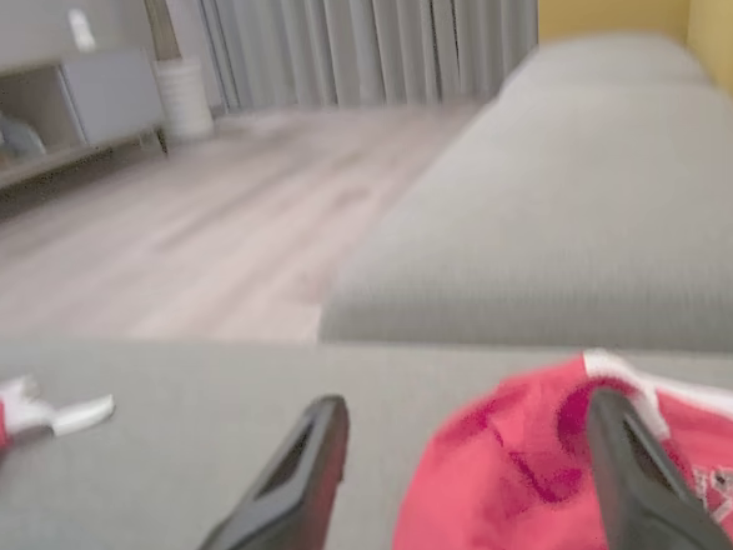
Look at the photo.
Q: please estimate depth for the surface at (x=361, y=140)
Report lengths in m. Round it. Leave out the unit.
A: 2.94
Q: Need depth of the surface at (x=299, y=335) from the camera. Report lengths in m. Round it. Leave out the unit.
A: 1.30
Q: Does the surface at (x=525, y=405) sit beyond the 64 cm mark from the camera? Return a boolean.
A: False
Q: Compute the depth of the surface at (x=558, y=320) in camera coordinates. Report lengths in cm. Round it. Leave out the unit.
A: 57
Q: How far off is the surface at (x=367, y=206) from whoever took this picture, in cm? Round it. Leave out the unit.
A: 203
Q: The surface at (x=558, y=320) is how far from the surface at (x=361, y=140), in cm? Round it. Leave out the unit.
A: 246
